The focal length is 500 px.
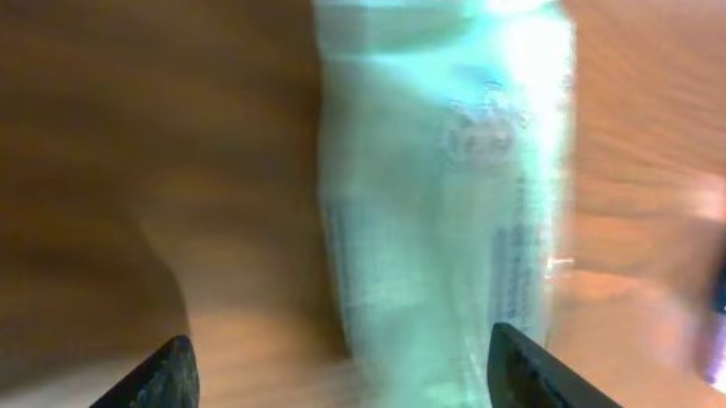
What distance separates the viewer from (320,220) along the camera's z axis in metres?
0.126

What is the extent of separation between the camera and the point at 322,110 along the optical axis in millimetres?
115

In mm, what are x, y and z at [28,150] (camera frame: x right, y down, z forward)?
(-54, -9, 76)

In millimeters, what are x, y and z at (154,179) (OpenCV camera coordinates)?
(-40, -5, 93)

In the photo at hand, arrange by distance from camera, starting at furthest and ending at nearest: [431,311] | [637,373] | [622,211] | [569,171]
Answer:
[637,373]
[622,211]
[569,171]
[431,311]

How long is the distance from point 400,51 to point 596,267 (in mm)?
205

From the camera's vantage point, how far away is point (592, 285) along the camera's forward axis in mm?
276

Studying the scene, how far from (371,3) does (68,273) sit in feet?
0.276

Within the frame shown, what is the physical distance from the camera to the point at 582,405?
2.65 inches

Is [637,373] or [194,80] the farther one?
[637,373]

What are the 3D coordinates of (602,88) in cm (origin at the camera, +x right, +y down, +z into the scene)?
(10.1, -4.9, 21.5)

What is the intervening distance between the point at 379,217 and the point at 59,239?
68 millimetres

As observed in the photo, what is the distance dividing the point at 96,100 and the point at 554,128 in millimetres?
141

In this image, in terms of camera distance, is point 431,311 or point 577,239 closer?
point 431,311

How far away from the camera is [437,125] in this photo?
0.123 meters

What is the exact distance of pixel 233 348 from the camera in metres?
0.118

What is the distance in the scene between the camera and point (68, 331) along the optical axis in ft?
0.294

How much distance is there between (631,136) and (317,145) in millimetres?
199

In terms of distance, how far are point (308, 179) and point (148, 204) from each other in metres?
0.039

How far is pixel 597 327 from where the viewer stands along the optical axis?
30.2 centimetres

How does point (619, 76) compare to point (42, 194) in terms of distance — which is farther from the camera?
point (619, 76)

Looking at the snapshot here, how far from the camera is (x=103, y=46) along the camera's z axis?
0.261 feet

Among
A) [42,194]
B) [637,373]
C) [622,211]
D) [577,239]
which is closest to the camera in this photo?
[42,194]
